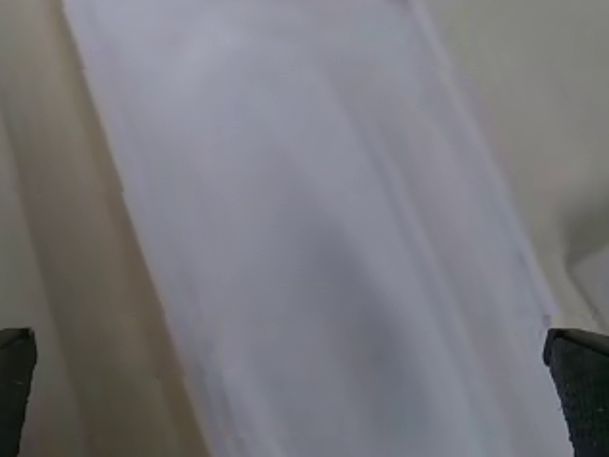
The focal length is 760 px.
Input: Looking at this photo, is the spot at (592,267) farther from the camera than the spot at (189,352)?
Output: yes
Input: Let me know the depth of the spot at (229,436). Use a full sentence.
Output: The distance from the camera to the spot at (229,436) is 5.1 inches.
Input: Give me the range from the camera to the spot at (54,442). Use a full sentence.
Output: The spot at (54,442) lies at roughly 4.5 inches from the camera.
